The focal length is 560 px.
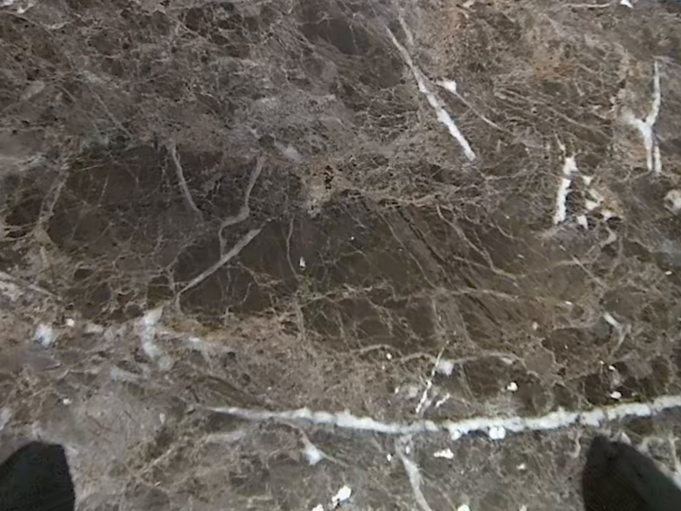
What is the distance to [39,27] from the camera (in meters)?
0.27

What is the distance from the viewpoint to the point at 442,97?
306mm

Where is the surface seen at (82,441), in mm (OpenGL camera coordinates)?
(-106, -69, -244)

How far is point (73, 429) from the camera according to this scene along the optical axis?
0.801ft

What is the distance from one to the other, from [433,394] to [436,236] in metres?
0.07

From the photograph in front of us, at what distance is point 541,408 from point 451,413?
0.149 feet

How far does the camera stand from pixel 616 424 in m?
0.29

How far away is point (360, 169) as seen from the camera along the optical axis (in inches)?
11.37

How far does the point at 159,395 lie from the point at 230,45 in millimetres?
162

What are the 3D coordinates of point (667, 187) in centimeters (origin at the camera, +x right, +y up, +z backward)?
(18.7, 3.8, -32.7)

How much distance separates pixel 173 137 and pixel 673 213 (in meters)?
0.28

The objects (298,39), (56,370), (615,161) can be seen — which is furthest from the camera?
(615,161)

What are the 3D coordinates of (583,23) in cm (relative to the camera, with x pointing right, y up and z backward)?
(15.0, 13.5, -33.5)

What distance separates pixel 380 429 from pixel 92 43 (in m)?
0.22

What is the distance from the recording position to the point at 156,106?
271mm

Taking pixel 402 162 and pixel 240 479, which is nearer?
pixel 240 479

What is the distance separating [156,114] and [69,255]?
0.240 feet

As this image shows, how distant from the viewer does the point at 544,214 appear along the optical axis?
0.31 metres

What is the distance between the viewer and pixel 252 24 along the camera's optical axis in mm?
289

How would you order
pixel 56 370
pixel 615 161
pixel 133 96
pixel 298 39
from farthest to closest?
pixel 615 161 > pixel 298 39 > pixel 133 96 > pixel 56 370

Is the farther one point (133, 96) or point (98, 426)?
point (133, 96)

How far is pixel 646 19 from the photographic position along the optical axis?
346mm
